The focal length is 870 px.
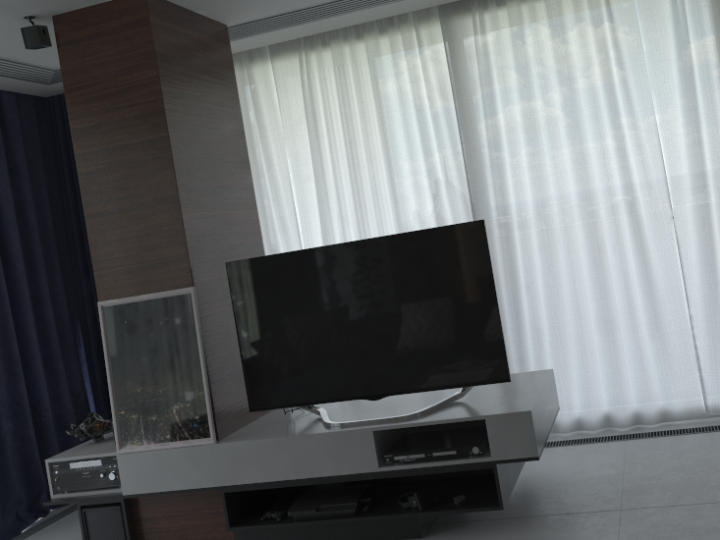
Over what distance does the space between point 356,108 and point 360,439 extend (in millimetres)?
2296

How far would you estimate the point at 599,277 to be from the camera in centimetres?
478

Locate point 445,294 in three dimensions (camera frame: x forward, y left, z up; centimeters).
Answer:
(375, -37, -10)

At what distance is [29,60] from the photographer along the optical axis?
15.7ft

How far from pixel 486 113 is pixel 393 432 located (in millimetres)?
1965

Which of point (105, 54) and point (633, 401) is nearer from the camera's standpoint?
point (105, 54)

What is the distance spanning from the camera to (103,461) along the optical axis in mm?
4192

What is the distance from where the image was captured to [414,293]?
379cm

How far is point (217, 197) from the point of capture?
4289 mm

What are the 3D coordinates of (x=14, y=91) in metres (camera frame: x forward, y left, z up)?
(5.47, 2.14, 1.11)

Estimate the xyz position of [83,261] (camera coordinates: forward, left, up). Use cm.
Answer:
(578, 180, 6)

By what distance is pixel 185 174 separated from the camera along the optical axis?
4027 mm

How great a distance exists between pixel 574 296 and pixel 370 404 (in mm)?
1416

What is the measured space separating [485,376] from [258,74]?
8.70 feet

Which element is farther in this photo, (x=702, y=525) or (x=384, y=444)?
(x=384, y=444)

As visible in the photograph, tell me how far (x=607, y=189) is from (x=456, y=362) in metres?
1.63

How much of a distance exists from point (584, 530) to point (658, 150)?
2.20 m

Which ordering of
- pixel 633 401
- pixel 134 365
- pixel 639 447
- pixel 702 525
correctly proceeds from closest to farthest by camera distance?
pixel 702 525 < pixel 134 365 < pixel 639 447 < pixel 633 401

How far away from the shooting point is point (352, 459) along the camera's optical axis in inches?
147

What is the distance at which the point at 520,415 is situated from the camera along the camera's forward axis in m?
3.48

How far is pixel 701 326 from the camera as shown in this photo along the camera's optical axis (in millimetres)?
4686

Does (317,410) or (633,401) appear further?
(633,401)

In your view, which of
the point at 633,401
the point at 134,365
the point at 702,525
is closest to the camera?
the point at 702,525
